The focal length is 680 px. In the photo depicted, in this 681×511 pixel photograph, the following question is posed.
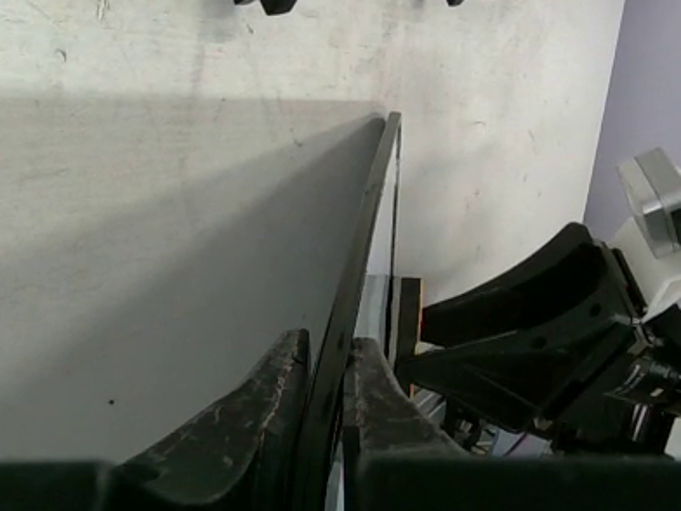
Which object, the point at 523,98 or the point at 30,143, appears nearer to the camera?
the point at 30,143

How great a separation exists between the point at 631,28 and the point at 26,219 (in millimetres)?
727

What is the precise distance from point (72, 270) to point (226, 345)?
0.089 m

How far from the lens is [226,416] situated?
9.7 centimetres

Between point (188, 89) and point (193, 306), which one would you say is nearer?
point (188, 89)

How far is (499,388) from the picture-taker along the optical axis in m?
0.376

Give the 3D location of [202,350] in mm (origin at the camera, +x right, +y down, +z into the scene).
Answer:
(-56, 39, 279)

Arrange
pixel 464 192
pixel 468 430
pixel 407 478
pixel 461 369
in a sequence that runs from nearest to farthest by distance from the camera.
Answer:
1. pixel 407 478
2. pixel 461 369
3. pixel 464 192
4. pixel 468 430

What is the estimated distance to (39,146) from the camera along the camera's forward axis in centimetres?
19.8

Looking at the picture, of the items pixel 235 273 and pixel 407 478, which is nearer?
pixel 407 478

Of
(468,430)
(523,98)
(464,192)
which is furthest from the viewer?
(468,430)

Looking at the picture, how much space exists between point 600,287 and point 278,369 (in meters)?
0.287

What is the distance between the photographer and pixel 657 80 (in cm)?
74.7

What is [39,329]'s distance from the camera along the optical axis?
0.212m

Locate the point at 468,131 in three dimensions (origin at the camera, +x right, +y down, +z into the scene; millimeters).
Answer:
(84, -82, 451)

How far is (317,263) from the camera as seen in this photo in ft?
1.102

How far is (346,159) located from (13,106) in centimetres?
17.4

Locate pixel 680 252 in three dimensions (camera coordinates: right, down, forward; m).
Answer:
(0.171, -0.001, 0.338)

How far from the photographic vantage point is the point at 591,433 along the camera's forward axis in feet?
1.746

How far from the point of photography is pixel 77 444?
234 millimetres

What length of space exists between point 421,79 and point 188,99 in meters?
0.175

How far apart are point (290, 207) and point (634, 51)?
60.1 centimetres

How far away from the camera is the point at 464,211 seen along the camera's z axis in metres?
0.477
